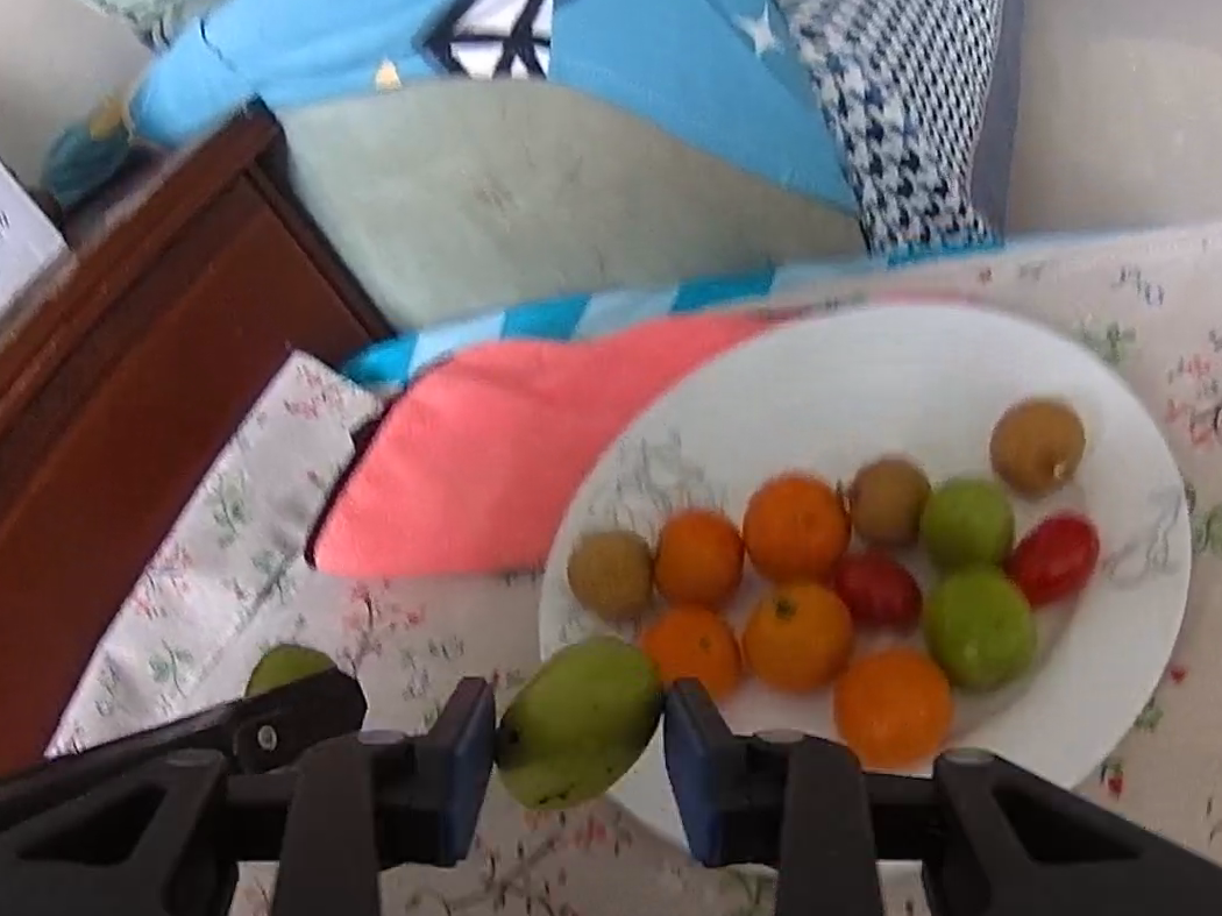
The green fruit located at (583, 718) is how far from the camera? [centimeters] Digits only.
12.8
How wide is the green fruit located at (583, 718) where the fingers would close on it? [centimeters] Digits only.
2.1
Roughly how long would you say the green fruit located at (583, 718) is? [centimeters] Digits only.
3.0
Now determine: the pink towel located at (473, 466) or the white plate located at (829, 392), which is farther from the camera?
pink towel
